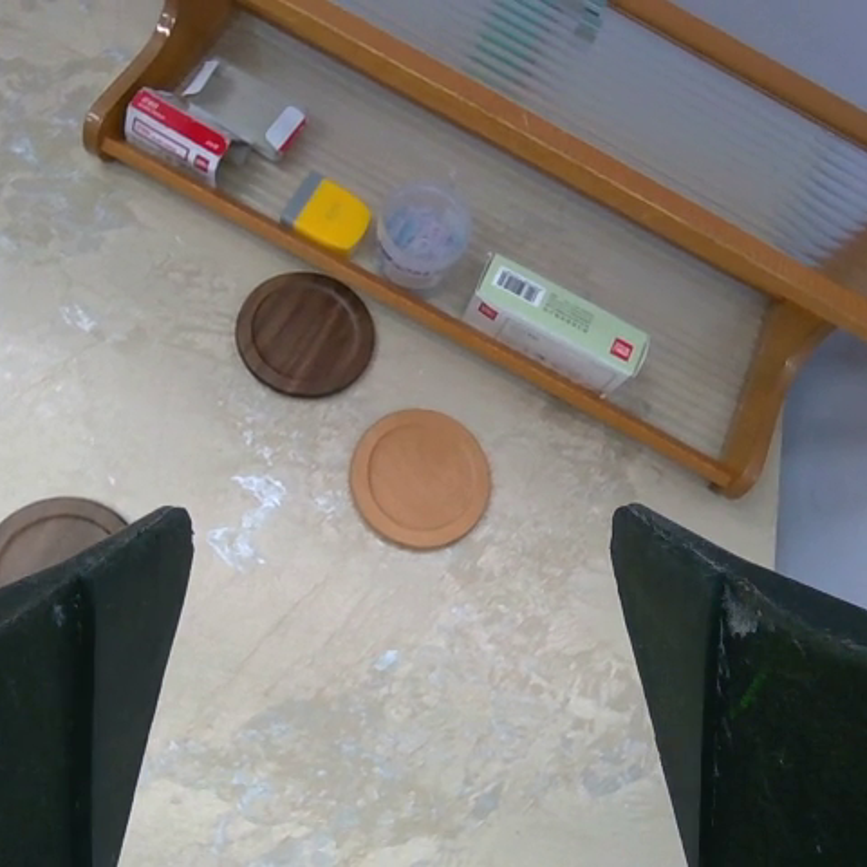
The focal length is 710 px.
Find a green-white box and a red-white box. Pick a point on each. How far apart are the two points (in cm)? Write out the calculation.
Green-white box: pixel (521, 307), depth ≈ 44.2 cm
Red-white box: pixel (159, 127), depth ≈ 45.2 cm
Offset in the image plane ≈ 25.9 cm
Depth offset = 45.2 - 44.2 = 1.0 cm
Straight-line distance = sqrt(offset in the image plane^2 + depth offset^2) = sqrt(25.9^2 + 1.0^2) = 25.9 cm
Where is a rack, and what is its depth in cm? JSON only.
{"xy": [580, 179], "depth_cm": 36.8}
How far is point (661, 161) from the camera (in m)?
0.444
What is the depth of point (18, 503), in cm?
40.3
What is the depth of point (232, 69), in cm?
50.6
